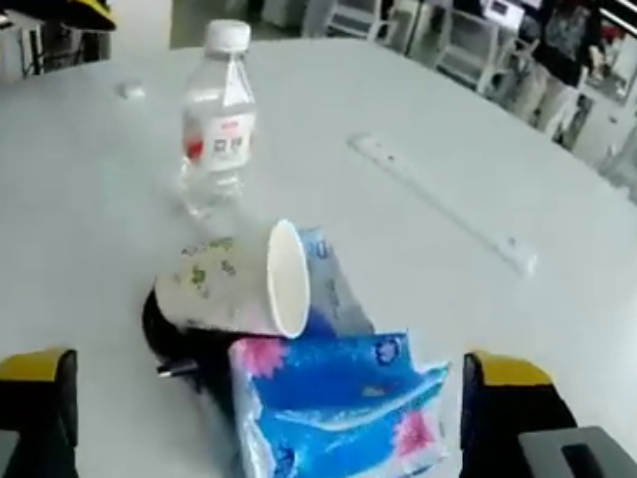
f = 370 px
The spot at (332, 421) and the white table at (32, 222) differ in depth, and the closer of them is the spot at (332, 421).
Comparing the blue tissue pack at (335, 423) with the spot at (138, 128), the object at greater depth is the spot at (138, 128).
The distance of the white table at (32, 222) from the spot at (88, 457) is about 22 centimetres.
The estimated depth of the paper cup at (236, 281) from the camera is 19 centimetres.
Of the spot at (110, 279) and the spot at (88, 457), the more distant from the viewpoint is the spot at (110, 279).
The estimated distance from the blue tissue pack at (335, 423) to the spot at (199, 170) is 22 centimetres.
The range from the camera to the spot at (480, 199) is 48 centimetres.
